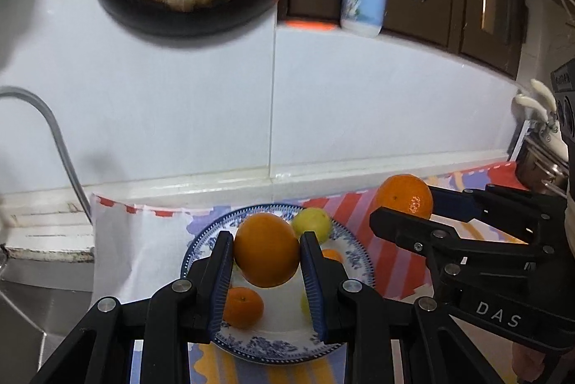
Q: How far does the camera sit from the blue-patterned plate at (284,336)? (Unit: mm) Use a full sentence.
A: Measured from the camera, the blue-patterned plate at (284,336) is 208 millimeters away.
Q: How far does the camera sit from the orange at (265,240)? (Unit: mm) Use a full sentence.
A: Measured from the camera, the orange at (265,240) is 108 millimeters away.
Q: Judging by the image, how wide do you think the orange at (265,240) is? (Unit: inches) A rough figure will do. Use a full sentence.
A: From the image, the width of the orange at (265,240) is estimated at 1 inch.
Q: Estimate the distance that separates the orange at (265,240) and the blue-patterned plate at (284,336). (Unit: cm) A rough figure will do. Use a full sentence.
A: Going straight from the orange at (265,240) to the blue-patterned plate at (284,336) covers 16 centimeters.
